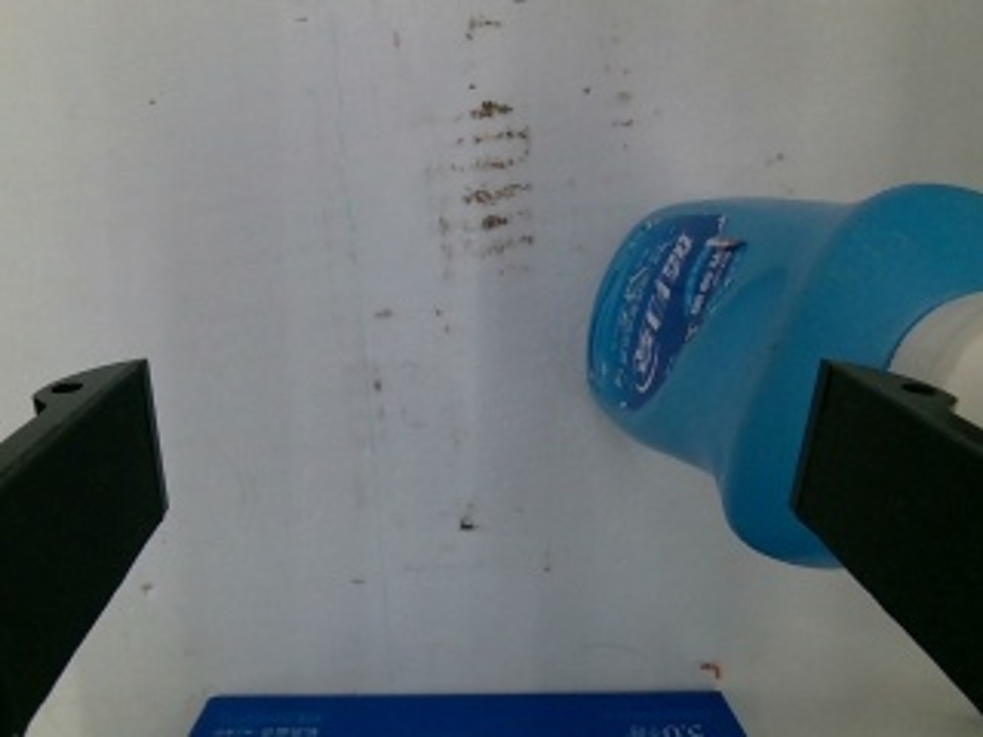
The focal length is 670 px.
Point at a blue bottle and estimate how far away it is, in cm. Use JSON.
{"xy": [754, 287], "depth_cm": 15.6}
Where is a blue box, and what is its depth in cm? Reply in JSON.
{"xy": [569, 707], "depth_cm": 30.8}
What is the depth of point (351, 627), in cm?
31.6
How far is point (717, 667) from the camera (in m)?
0.31
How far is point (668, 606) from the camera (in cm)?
30.9
